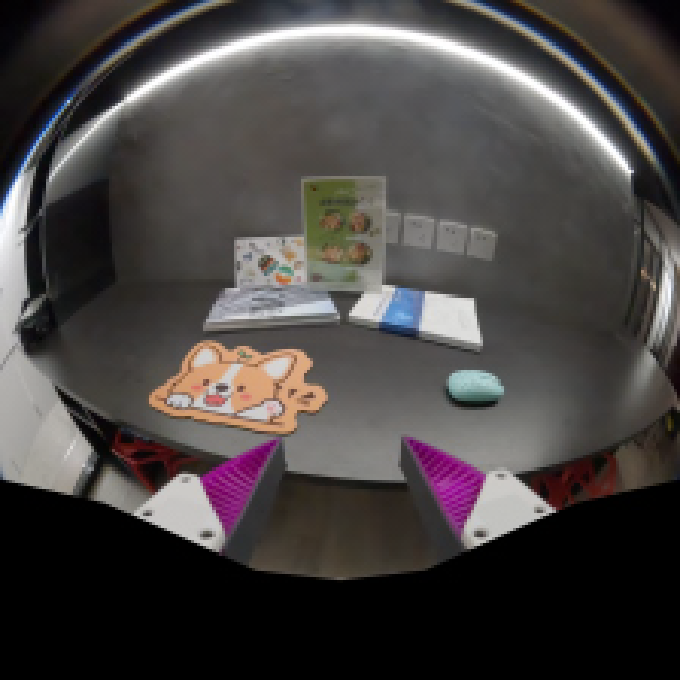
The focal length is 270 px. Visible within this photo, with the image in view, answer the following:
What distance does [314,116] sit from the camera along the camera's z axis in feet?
1.76

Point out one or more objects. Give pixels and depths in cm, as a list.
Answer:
- grey booklet [274, 308]: 61.2 cm
- dark table [350, 411]: 36.3 cm
- orange corgi-shaped mouse mat [241, 384]: 38.8 cm
- small pale green mouse [478, 387]: 37.4 cm

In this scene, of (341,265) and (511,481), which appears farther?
(341,265)

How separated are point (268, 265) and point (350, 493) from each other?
1.03m

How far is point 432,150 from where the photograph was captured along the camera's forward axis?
1.827ft

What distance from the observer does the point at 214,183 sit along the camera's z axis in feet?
2.13

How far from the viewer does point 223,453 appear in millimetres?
281

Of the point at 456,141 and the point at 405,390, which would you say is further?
the point at 456,141

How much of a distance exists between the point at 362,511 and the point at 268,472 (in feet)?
3.73

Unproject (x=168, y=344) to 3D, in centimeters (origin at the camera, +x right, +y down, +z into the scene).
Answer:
(-36.2, 1.1, 47.5)

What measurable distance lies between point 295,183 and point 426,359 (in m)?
0.58

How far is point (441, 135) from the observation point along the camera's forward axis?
0.53m

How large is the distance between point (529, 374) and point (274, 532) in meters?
1.10

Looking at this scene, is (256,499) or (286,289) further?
(286,289)

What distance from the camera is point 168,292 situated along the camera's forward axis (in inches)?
28.37

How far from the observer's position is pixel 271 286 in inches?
28.67

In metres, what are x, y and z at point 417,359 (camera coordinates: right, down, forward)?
(0.143, 0.038, 0.481)

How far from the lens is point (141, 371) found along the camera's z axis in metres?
0.39
